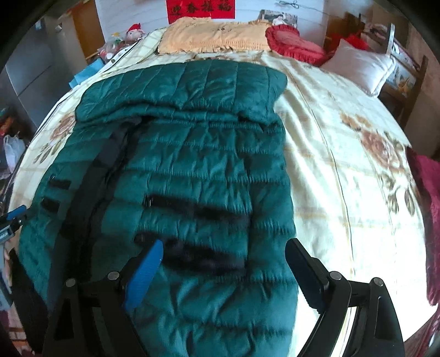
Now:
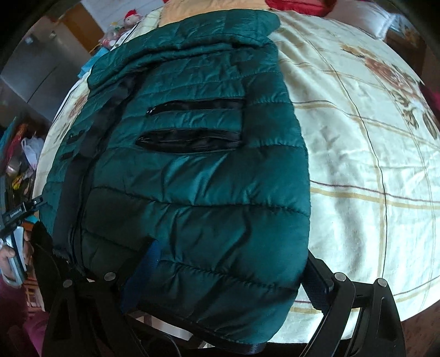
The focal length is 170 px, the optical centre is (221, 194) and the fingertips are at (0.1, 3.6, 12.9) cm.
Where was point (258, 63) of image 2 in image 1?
[267, 161]
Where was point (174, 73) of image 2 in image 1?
[173, 147]
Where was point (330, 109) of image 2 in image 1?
[325, 221]
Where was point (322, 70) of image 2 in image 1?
[322, 158]
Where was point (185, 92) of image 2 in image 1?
[188, 188]
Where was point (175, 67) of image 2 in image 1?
[174, 135]
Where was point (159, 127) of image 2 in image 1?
[161, 230]
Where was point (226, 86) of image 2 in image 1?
[234, 194]
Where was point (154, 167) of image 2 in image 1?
[162, 280]
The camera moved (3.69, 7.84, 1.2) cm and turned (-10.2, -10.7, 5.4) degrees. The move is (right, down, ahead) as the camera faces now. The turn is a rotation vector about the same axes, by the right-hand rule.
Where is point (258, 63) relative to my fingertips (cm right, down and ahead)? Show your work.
Same point in image 1: (267, 161)
Lens distortion: too large to triangulate
Depth by eye ~ 15.2 cm
Right of the camera ~ 4.3 cm
Down from the camera ~ -15.5 cm
Offset = (right, down, depth) - fingertips = (4.3, -15.5, 15.2) - (0.1, 3.6, 12.9) = (4.2, -19.1, 2.3) cm
If I closed now, would that point be between the fingertips? no
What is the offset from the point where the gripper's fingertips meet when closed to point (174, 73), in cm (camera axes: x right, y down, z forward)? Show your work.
Same point in image 1: (173, 147)
Lens distortion: too large to triangulate
Depth by eye ~ 18.8 cm
Right of the camera ~ -6.7 cm
Down from the camera ~ -17.1 cm
Offset = (right, down, depth) - fingertips = (-6.7, -17.1, 18.8) - (0.1, 3.6, 12.9) = (-6.8, -20.7, 5.9) cm
If I closed now, would that point be between the fingertips? no
